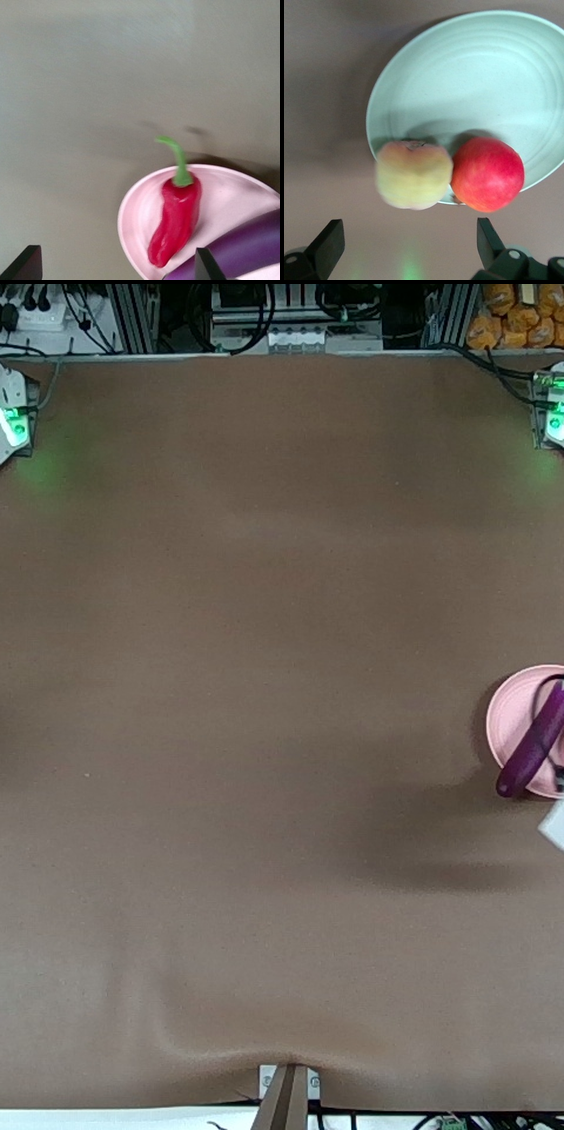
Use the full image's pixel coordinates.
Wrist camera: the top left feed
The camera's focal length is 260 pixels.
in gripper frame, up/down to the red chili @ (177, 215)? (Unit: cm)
0.7 up
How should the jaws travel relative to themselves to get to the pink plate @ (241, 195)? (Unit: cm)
11.1 right / 2.5 up / 8.6 forward
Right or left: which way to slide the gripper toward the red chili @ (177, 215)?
right
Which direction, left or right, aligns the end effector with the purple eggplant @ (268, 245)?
right
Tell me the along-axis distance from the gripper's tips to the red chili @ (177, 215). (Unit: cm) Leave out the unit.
8.1
